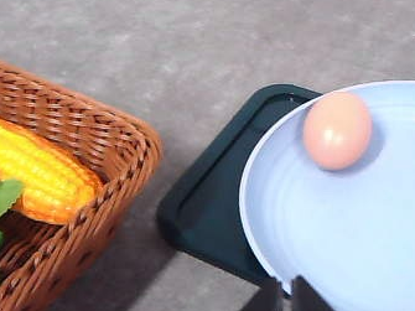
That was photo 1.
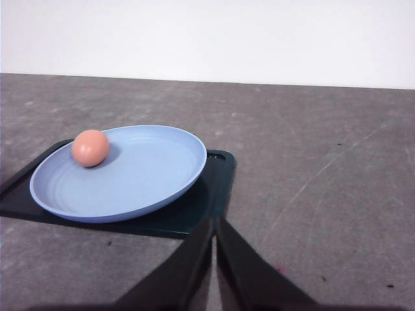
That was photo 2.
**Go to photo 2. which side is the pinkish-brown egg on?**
left

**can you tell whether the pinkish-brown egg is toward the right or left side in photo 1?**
right

